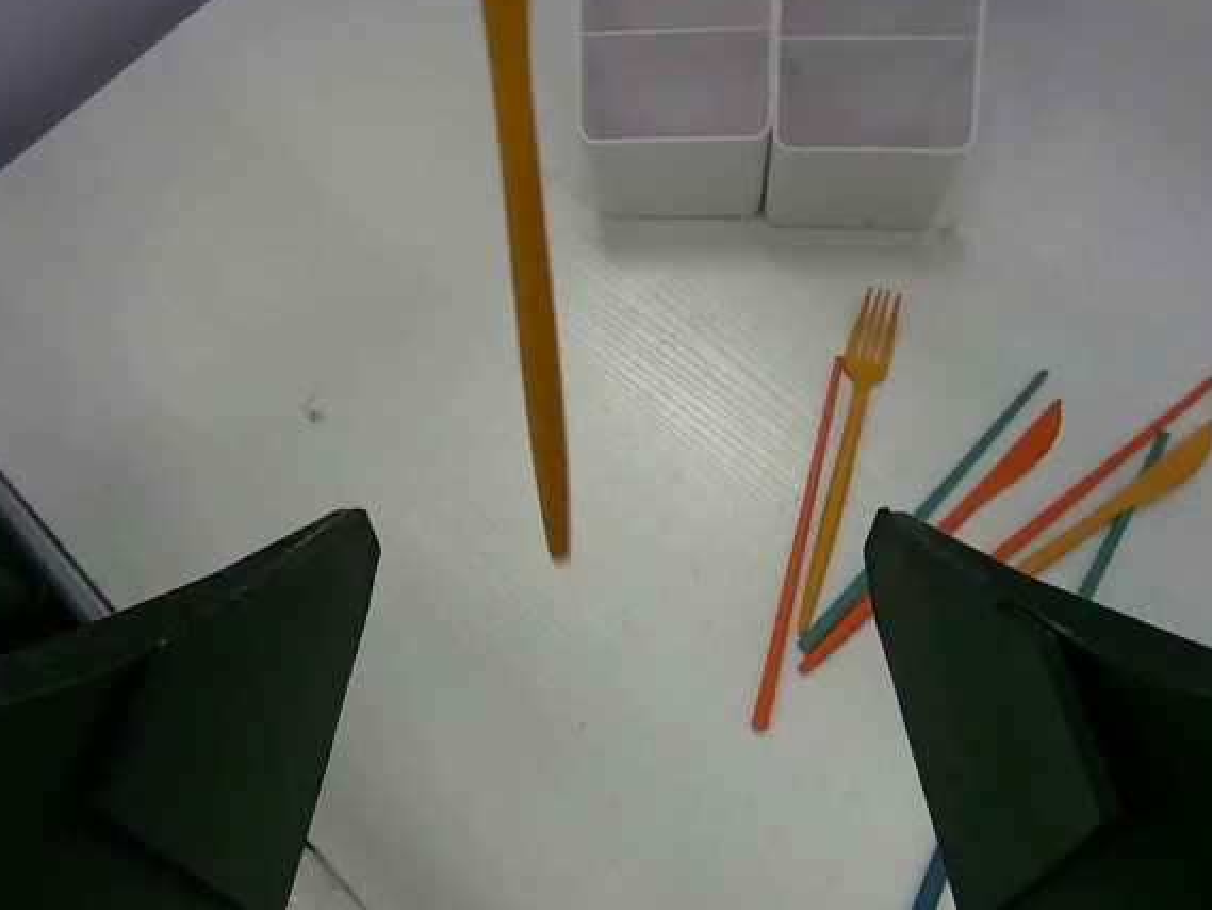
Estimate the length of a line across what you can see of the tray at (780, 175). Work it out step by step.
Actual span ≈ 9.2 cm
Edge pixels: (778, 58), (978, 70)
Span in the image = √((978 - 778)² + (70 - 58)²) = 200 px
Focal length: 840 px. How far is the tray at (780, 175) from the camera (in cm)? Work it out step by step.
Depth = focal length × actual span / span in the image = 840 × 9.2 / 200 = 38.6 cm
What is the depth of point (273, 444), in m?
0.45
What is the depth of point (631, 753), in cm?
37.8
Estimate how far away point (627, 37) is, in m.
0.40
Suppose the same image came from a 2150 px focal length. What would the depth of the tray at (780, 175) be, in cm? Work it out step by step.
Depth = focal length × actual span / span in the image = 2150 × 9.2 / 200 = 98.9 cm
